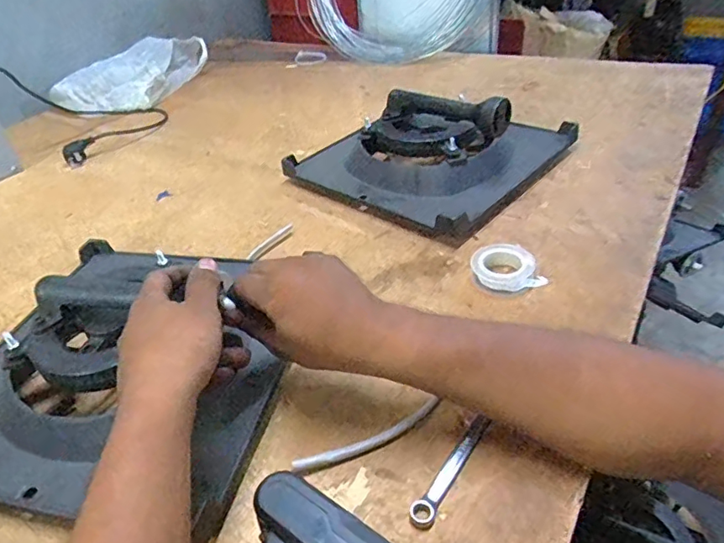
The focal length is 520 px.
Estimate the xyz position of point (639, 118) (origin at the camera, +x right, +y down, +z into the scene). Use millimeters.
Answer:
(415, -230, 791)

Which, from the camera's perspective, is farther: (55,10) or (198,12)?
(198,12)

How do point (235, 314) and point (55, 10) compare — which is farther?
point (55, 10)

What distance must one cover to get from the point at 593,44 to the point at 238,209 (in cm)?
180.2

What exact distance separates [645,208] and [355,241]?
1.107 ft

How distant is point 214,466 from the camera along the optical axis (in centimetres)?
38.5

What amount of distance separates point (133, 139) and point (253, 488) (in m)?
0.80

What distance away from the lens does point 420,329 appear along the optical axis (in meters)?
0.37

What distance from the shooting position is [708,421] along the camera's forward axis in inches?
12.29

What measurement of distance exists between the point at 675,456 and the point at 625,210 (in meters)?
0.36

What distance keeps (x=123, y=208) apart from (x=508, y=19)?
6.277 ft

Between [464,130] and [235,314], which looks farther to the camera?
[464,130]

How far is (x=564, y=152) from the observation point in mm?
741

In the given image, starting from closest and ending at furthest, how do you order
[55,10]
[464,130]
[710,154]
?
1. [464,130]
2. [55,10]
3. [710,154]

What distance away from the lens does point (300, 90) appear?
1.06m

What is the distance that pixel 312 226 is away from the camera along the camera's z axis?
2.171ft

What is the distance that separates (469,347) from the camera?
358 mm

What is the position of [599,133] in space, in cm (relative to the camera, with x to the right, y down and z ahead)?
(34.3, -20.0, 76.3)

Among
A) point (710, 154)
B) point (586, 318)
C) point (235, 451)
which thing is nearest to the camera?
point (235, 451)

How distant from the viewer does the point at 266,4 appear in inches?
60.03

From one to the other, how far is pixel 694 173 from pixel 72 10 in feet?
7.14

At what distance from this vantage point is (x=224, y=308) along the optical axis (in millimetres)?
401

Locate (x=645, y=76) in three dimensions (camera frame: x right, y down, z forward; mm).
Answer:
(487, -337, 908)
